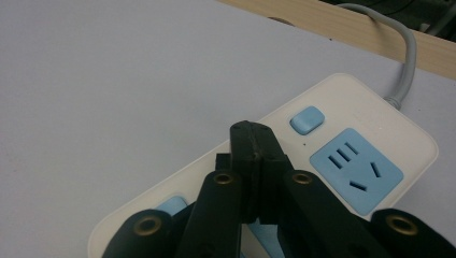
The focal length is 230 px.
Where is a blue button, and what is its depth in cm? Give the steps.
Location: (308, 120)
Endpoints: (301, 111), (313, 128)
Size in the image = √((313 - 301)² + (128 - 111)²) = 21 px
Real size ≈ 1.1 cm
Depth = focal length × real size / size in the image = 230 × 1.1 / 21 = 12.0 cm
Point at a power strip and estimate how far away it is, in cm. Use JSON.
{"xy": [351, 141], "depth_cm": 12.0}
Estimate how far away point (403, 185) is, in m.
0.11
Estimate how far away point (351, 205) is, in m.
0.10
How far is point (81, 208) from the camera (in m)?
0.12
